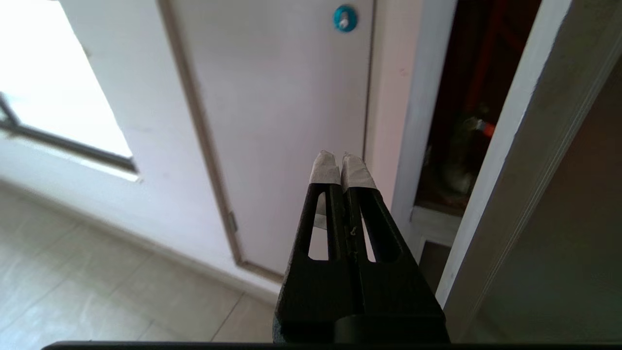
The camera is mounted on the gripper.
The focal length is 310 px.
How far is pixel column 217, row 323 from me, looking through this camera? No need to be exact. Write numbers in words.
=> one hundred thirty-seven centimetres
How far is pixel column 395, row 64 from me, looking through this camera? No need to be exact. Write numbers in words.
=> sixty-one centimetres
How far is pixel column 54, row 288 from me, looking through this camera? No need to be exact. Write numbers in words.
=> one hundred fifty-two centimetres
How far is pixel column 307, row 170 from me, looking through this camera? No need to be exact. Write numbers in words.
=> ninety-two centimetres
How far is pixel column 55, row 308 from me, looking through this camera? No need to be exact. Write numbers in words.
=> one hundred forty-three centimetres
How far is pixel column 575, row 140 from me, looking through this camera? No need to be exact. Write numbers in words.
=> sixteen centimetres
